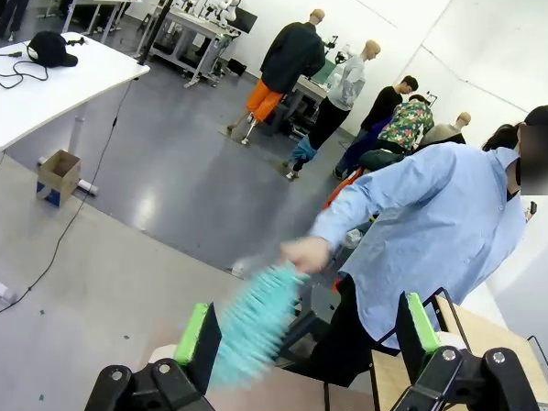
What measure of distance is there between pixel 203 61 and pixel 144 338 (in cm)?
385.1

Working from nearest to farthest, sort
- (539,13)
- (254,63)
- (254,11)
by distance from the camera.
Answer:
(539,13) → (254,11) → (254,63)

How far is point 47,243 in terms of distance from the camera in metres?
1.464

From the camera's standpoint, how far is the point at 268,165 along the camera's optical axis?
3514mm

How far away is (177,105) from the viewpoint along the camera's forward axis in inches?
138.41

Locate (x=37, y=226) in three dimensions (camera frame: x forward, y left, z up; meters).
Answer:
(1.497, 1.308, -0.101)

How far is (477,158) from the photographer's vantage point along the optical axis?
67.8 centimetres

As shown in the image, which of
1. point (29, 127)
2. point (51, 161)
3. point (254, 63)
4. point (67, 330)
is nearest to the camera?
point (29, 127)

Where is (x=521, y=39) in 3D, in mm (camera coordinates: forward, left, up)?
(3398, -3561, 2462)

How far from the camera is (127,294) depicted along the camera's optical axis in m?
1.539

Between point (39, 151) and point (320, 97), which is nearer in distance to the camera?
point (39, 151)

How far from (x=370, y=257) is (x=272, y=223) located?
189.5 centimetres

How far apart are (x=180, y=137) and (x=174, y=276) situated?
1664 millimetres

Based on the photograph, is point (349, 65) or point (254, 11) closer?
point (349, 65)

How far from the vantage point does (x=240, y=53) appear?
563.8cm

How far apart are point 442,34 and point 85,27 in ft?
19.603

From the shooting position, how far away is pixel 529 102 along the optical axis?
3.097 meters

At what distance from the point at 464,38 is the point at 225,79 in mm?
4380

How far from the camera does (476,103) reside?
13.947 feet

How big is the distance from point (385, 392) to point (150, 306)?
1.345m

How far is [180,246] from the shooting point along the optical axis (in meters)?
2.016

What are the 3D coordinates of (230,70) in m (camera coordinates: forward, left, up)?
(5.828, 0.829, 2.537)
